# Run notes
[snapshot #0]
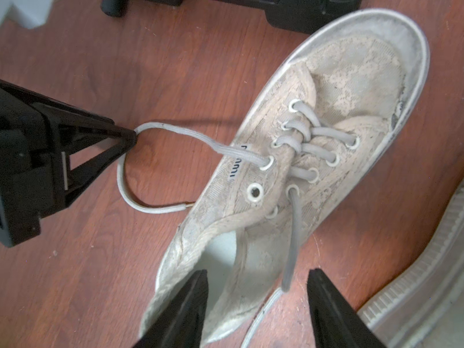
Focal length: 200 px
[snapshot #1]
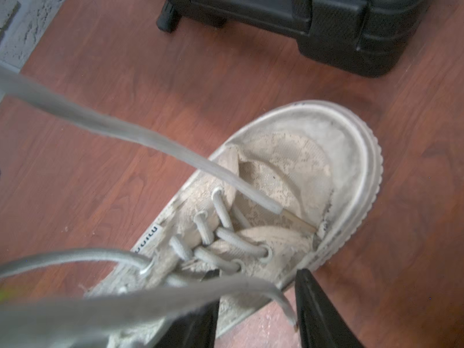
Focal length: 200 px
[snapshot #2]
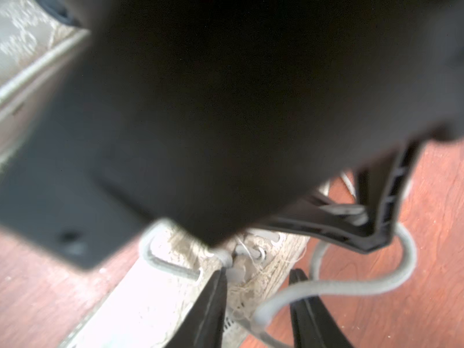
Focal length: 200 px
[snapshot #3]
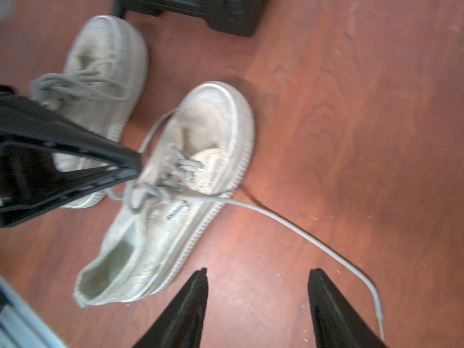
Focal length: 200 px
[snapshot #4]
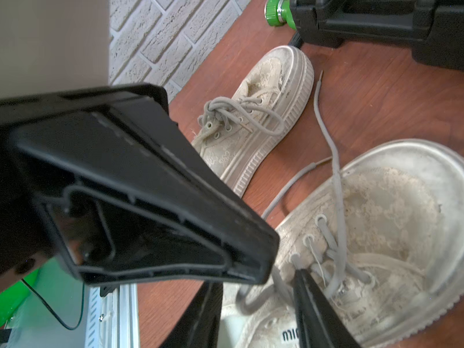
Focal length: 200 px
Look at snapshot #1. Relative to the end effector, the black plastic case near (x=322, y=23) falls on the right.
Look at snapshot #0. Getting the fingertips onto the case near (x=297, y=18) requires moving 2.8 cm right, 11.9 cm up and 12.1 cm forward.
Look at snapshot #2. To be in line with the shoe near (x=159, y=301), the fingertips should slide 5.8 cm left.
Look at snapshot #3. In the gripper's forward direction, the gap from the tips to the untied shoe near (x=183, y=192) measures 10.3 cm.
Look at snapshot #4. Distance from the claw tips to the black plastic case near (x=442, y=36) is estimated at 20.8 cm.
